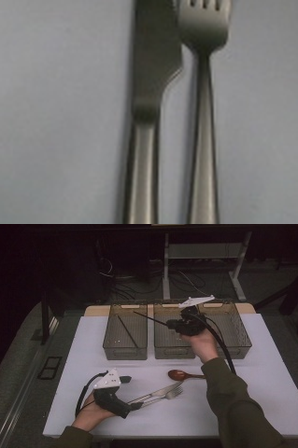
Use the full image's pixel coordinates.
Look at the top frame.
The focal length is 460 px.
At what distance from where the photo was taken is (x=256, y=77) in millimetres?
197

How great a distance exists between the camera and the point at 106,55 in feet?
0.626

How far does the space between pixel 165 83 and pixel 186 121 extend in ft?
0.057

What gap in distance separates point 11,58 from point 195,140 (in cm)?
8.0

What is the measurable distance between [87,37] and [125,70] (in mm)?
24

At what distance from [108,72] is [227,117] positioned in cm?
5.0

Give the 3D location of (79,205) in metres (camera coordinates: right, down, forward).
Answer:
(-0.023, 0.030, 0.152)

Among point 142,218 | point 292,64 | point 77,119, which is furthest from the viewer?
point 292,64

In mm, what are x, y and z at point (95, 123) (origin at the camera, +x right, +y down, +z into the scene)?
(-20, 4, 171)

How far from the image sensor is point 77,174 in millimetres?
158

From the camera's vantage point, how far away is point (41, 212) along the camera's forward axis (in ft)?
0.487

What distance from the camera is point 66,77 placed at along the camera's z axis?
0.595 feet

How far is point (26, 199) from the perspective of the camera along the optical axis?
0.150 meters

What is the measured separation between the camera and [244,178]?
0.549 feet

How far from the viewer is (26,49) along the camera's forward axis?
0.611ft

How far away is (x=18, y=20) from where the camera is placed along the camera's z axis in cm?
19.5

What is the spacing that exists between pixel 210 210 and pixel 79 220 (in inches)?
1.68

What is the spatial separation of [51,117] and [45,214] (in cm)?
3.7

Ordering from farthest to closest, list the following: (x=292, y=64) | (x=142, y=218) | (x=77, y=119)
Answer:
(x=292, y=64) → (x=77, y=119) → (x=142, y=218)

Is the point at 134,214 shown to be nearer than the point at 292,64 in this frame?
Yes

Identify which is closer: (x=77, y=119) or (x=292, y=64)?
(x=77, y=119)

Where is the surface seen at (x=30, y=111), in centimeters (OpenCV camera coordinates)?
(-4.4, 0.0, 16.9)

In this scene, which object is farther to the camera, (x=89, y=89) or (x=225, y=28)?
(x=225, y=28)
